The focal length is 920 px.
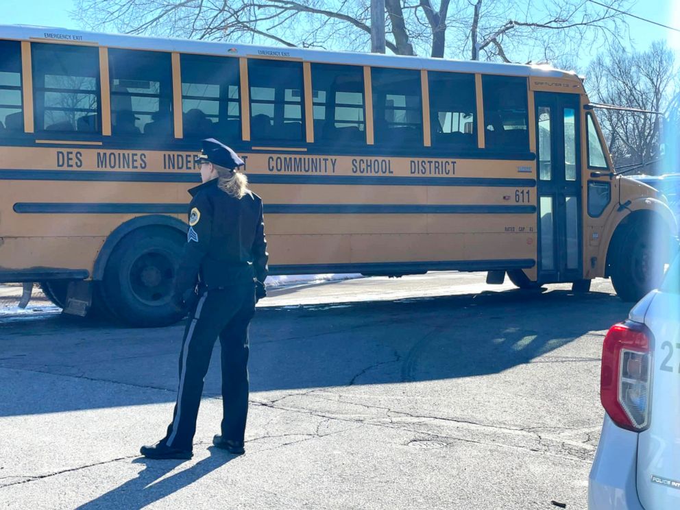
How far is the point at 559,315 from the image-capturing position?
10.7m

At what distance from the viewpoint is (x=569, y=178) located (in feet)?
40.2

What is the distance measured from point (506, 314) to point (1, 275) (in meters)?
5.59

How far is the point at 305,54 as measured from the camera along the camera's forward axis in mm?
10438

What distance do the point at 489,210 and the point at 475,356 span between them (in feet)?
12.4

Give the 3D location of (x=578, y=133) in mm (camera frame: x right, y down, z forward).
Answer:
(3180, -1624, 12297)

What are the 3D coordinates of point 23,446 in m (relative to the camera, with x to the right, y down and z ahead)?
(-1.71, 1.04, 4.98)

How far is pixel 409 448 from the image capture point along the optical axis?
201 inches

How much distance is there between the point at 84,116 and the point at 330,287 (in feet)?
24.2

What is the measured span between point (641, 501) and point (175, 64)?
26.7 ft

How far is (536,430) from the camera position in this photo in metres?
5.57

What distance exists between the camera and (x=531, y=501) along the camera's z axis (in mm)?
4250

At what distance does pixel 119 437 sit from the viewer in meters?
5.23

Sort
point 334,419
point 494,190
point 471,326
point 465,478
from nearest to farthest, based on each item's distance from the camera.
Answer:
point 465,478, point 334,419, point 471,326, point 494,190

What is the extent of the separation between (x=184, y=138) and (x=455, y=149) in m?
3.42

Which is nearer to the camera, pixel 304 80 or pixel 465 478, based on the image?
pixel 465 478

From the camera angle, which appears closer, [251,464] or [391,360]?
[251,464]

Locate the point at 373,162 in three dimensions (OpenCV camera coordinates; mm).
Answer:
(389, -1087, 10781)

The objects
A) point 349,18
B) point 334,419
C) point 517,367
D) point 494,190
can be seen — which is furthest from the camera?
point 349,18

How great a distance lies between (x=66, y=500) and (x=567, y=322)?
7010 millimetres

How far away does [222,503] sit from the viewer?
13.7 feet

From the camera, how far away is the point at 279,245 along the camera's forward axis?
10.3m
